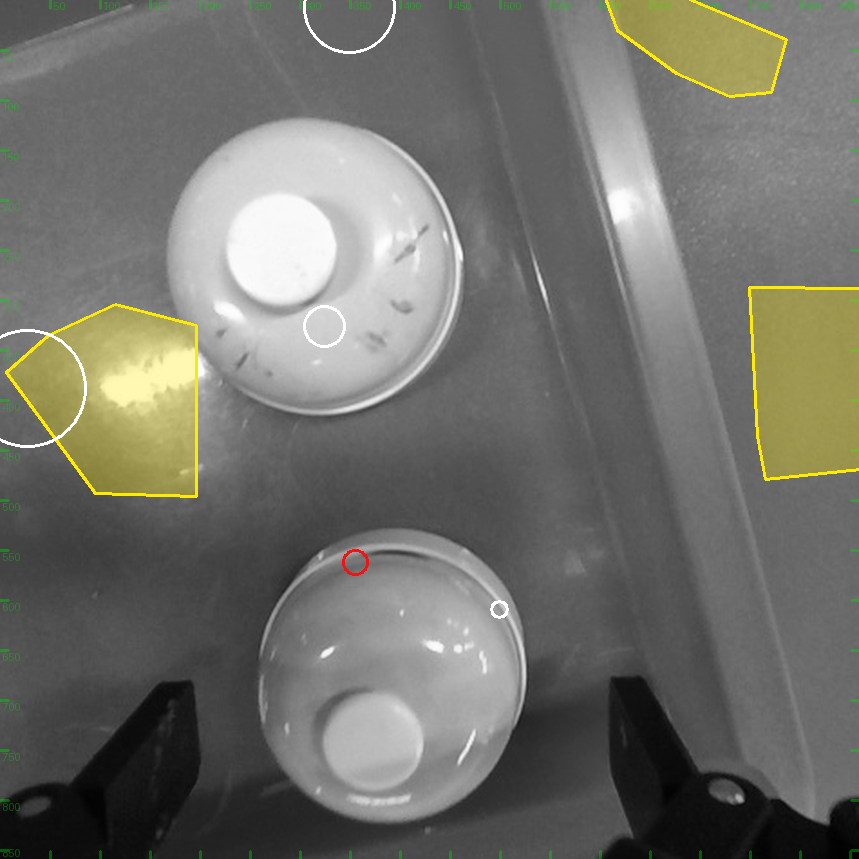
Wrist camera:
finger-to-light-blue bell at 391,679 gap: 2.6 cm
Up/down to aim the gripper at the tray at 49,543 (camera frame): up
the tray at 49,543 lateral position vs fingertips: left by 9.2 cm
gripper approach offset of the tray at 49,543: 2.0 cm
